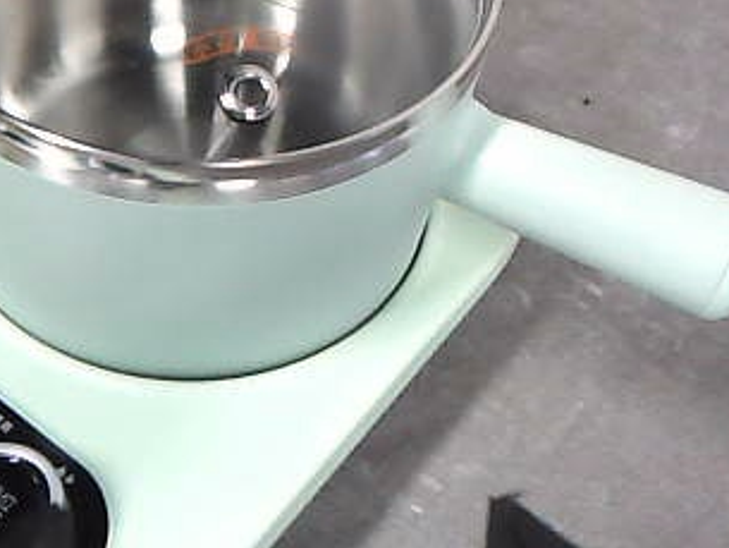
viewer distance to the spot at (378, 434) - 36.3 cm.
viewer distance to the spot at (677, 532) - 35.8 cm.
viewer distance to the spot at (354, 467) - 35.4 cm.
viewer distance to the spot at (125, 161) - 22.9 cm.
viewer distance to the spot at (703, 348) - 40.3 cm.
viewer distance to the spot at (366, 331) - 31.8 cm.
